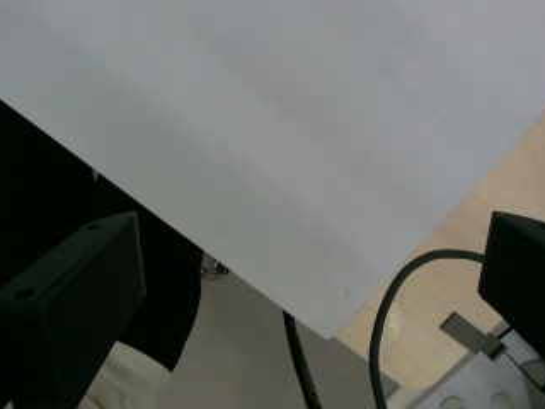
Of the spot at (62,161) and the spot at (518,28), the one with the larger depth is the spot at (62,161).
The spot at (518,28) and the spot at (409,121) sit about 105 millimetres from each other.
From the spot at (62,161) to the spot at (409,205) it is 465 millimetres.
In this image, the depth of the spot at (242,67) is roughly 290 millimetres.
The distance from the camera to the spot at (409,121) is 296 millimetres.
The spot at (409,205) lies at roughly 311 millimetres from the camera.
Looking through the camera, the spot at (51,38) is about 289 millimetres away.
